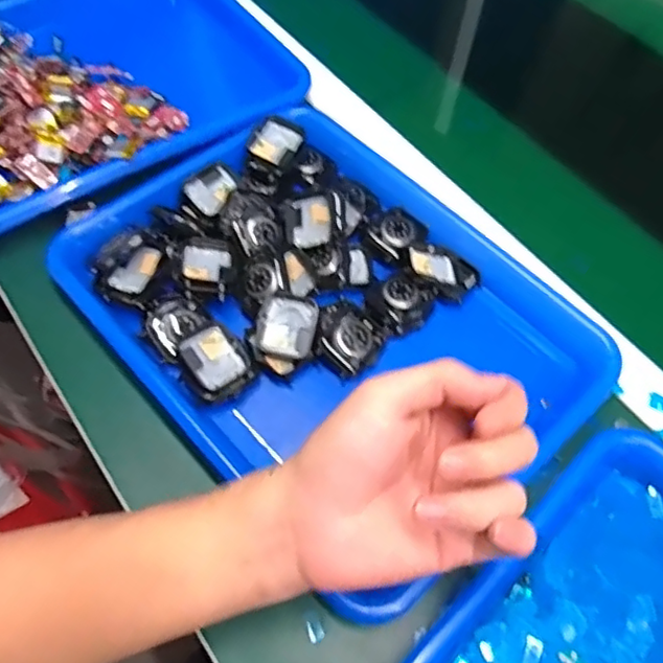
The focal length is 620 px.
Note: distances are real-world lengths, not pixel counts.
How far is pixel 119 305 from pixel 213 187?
120 mm

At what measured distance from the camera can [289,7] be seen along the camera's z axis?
79.4cm

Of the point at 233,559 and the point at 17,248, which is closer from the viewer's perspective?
the point at 233,559

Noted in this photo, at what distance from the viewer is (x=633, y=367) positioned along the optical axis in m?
0.428

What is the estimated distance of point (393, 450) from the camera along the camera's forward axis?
0.269 meters

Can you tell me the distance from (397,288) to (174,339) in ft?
0.507

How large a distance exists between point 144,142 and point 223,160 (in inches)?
2.36

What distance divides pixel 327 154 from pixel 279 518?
0.326m

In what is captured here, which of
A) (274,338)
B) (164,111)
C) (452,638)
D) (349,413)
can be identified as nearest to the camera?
(349,413)

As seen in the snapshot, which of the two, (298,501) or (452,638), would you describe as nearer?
(298,501)

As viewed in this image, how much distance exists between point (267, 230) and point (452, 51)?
25.90 inches

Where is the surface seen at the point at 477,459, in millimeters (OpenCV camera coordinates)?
(61, 53, 259)

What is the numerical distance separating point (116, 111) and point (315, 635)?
0.402 m

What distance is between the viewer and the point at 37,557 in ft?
0.974

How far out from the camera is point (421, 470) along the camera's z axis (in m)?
0.292

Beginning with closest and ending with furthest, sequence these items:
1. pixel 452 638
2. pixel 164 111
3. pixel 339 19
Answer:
1. pixel 452 638
2. pixel 164 111
3. pixel 339 19

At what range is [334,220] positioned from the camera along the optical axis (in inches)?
17.71

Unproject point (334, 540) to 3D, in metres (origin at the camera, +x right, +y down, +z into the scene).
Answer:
(0.001, 0.091, 0.270)

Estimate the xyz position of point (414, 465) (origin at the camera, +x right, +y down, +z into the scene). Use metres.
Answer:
(0.039, 0.063, 0.290)

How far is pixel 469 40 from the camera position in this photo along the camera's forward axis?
36.91 inches

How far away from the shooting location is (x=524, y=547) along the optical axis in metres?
0.257

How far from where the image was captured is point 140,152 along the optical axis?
1.524 feet

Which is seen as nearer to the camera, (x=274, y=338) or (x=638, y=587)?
(x=638, y=587)
